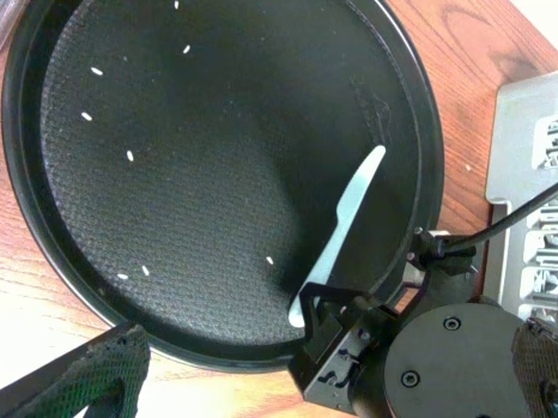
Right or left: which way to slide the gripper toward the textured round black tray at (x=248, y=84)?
The textured round black tray at (x=248, y=84)? left.

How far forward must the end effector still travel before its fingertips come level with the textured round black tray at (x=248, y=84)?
That'd be 25.4 centimeters.

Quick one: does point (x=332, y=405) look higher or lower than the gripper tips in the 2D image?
In the 2D image, point (x=332, y=405) appears lower than the gripper tips.

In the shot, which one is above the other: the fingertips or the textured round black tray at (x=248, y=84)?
The textured round black tray at (x=248, y=84) appears above the fingertips in the shot.

